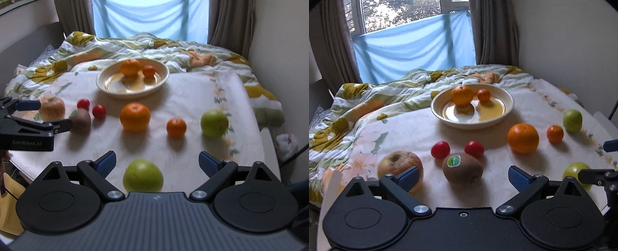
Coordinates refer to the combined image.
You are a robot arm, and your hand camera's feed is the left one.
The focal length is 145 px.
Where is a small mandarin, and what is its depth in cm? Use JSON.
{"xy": [176, 127], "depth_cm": 24.6}
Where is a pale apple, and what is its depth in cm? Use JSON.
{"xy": [52, 108], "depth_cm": 25.4}
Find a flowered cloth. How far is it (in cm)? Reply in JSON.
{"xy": [189, 93], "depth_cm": 35.2}
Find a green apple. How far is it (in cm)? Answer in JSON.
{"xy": [214, 123], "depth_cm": 23.0}
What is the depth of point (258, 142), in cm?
22.7
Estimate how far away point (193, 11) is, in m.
1.15
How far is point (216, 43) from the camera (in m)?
1.21
